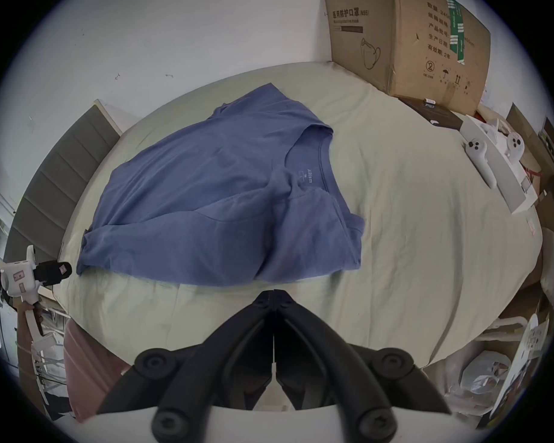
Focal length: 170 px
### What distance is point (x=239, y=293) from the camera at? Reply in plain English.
I'd estimate 0.171 m.

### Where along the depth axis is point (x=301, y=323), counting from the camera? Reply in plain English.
Roughly 0.067 m.

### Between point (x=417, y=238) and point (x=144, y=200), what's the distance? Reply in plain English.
Roughly 0.458 m in a straight line.

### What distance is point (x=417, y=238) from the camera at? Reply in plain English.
It's 0.160 m away.

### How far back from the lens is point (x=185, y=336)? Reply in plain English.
It's about 0.153 m away.

